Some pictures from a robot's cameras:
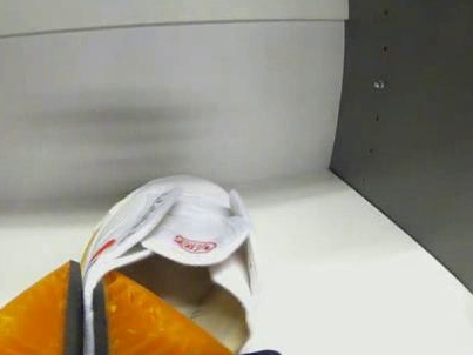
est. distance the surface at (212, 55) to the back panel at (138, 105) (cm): 7.1
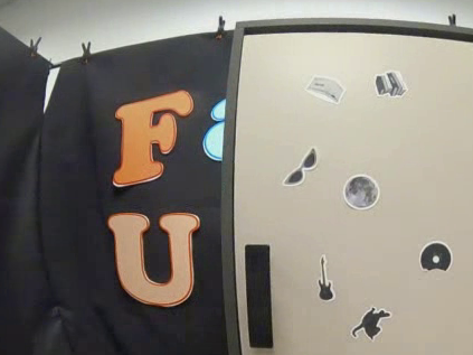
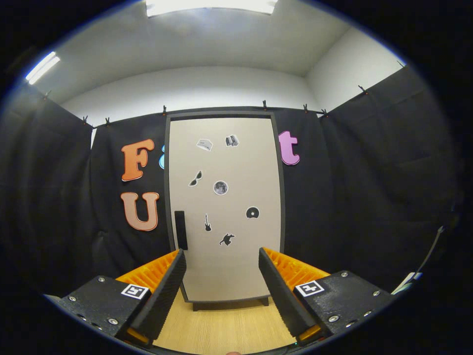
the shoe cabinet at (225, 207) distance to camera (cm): 50.2
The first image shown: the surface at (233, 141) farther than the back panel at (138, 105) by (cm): 4.4
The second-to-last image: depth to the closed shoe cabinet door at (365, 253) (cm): 40.7
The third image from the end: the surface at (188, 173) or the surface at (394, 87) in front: surface at (394, 87)
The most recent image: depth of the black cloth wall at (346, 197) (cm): 97.2
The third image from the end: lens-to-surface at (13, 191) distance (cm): 28.3
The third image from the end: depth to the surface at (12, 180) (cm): 27.8
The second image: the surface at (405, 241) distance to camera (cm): 39.8
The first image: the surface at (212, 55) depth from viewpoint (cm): 27.9
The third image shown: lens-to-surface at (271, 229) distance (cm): 50.3
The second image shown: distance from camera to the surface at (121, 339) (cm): 97.8
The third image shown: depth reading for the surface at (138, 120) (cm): 101.5
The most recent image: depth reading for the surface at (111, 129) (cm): 95.2
